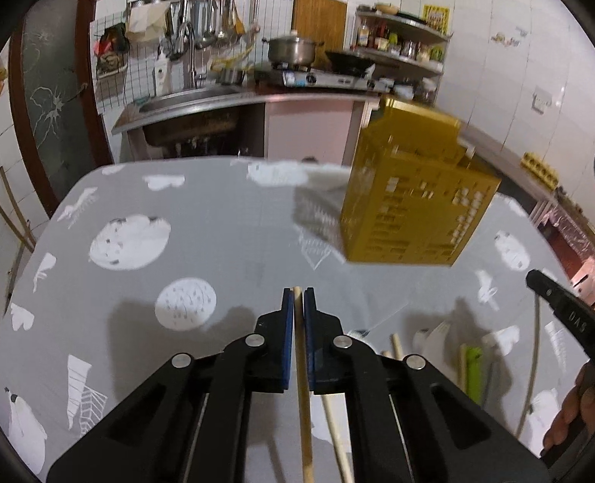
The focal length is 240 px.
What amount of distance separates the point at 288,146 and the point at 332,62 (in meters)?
0.65

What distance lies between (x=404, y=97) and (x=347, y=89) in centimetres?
52.2

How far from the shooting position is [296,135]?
1076 millimetres

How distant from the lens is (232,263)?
0.23 meters

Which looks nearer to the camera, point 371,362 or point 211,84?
point 371,362

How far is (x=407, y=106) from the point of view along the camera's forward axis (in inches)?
7.89

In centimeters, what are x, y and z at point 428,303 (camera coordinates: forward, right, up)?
(21.9, 14.0, -6.7)

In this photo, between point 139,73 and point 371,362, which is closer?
point 371,362

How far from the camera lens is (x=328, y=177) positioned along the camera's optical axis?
0.36 meters

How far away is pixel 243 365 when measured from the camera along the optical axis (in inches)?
2.43

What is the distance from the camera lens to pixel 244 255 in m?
0.24

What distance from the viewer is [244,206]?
0.968 ft

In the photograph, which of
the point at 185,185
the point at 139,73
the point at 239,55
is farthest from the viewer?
the point at 239,55

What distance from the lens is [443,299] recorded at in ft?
0.73

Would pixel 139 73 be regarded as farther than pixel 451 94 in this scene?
No

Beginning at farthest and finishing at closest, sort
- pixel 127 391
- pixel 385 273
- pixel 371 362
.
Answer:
pixel 385 273 → pixel 127 391 → pixel 371 362

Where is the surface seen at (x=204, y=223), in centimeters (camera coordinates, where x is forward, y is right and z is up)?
(26.9, -11.2, 2.1)

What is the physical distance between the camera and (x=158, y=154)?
2.767 ft

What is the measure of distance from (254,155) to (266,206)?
0.92m

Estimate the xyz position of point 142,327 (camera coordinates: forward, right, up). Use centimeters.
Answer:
(17.1, -14.1, -7.9)

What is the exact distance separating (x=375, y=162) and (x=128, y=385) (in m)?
0.28

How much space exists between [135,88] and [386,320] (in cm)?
147.6

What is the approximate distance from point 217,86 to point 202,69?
0.534 ft
